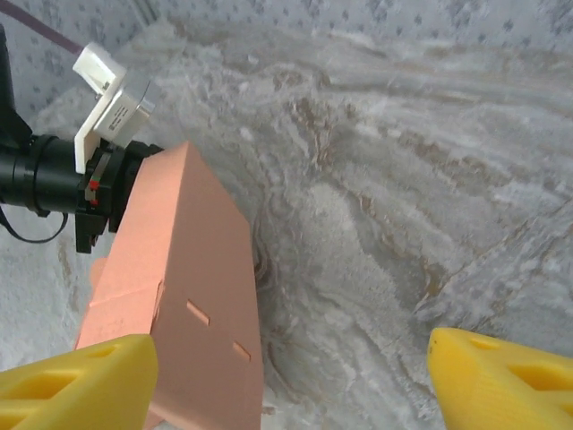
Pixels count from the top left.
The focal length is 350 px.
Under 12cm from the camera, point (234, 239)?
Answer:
no
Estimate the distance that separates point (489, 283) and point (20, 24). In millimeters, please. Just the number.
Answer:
823
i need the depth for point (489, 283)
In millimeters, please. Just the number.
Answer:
282
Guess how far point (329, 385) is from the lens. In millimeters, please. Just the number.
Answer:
266
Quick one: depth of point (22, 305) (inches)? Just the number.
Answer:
15.0
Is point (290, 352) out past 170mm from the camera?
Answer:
yes
